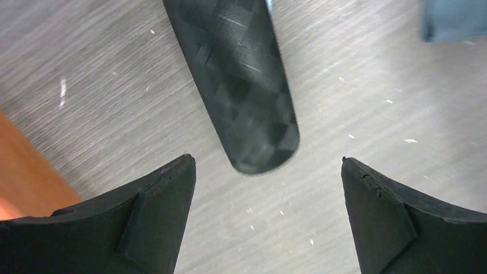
Q1. What is the current distance between the fingertips and the dark blue-grey garment at 483,2?
a) 53.5 centimeters
b) 86.2 centimeters
c) 33.2 centimeters
d) 20.6 centimeters
A1. d)

